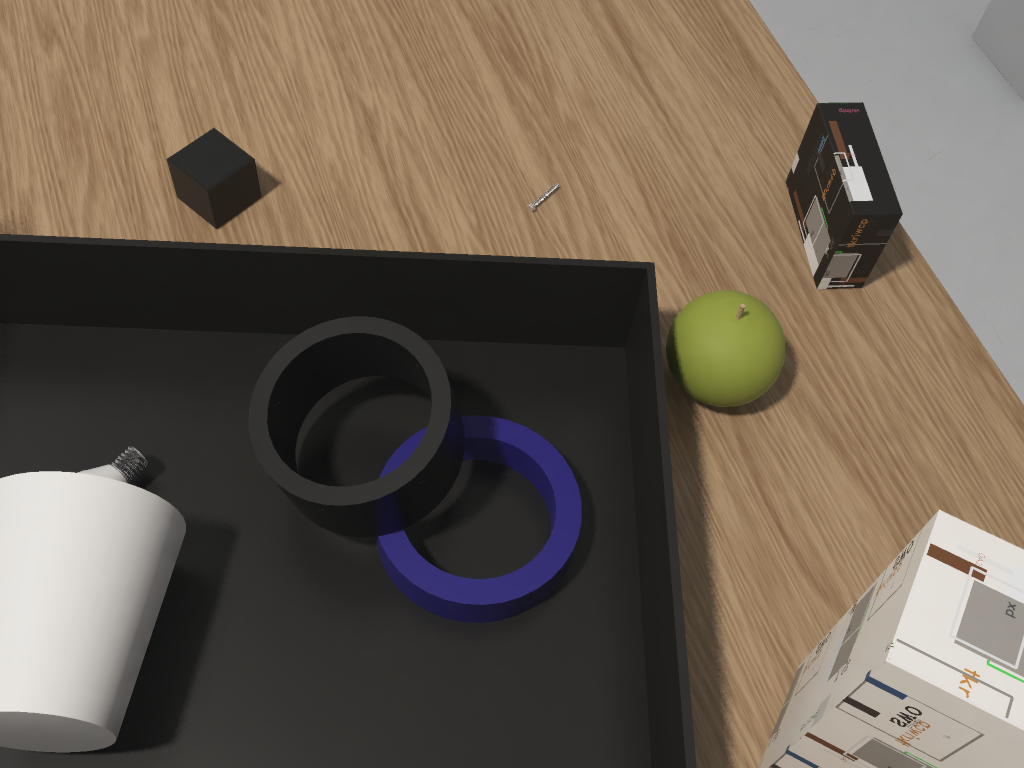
1. distance camera the cup at <77, 604>
Answer in millimeters. Roughly is fine. Reply in plain English.
From the lens, the cup at <77, 604> is about 447 millimeters away.
2. How do the point at <339, 624> and the box at <842, 196> compare, which is closer to the camera? Reply in plain English.
For the point at <339, 624> versus the box at <842, 196>, closer to the camera is the point at <339, 624>.
3. In this image, is the block at <214, 177> over 1400 millimeters away from the camera? Write 1 for yes and 0 for no.
0
4. Estimate the distance between the camera and the point at <626, 213>. Answer in millimeters. Roughly is fine. Reply in plain English.
The scene depth at the point at <626, 213> is 683 millimeters.
5. Which of these is closer to the viewer: the point at <58, 665> or the point at <51, 266>? Reply in plain English.
Of the point at <58, 665> and the point at <51, 266>, the camera is closer to the point at <58, 665>.
6. What is the direct line distance between the cup at <77, 604> and the box at <842, 196> (millimeters)? Roughly is fine. Reply in plain English.
A string stretched from the cup at <77, 604> to the box at <842, 196> would measure 440 millimeters.
7. Depth comparison between the point at <301, 717> and the point at <593, 422>: which is farther? Reply in plain English.
Between the point at <301, 717> and the point at <593, 422>, the one lying at greater depth is the point at <593, 422>.
